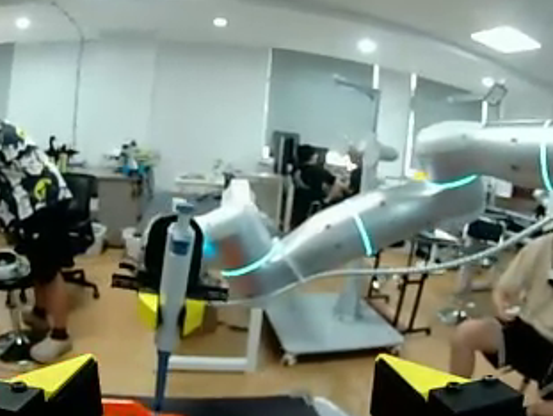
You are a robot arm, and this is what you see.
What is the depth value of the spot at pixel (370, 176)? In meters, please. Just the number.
2.29

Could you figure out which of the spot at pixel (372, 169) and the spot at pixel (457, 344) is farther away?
spot at pixel (372, 169)

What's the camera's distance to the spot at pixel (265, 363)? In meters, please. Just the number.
1.98

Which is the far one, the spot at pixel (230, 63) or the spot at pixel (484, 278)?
spot at pixel (230, 63)

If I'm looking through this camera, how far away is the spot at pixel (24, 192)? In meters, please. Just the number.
1.49

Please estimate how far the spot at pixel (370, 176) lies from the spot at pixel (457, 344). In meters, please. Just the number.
1.16

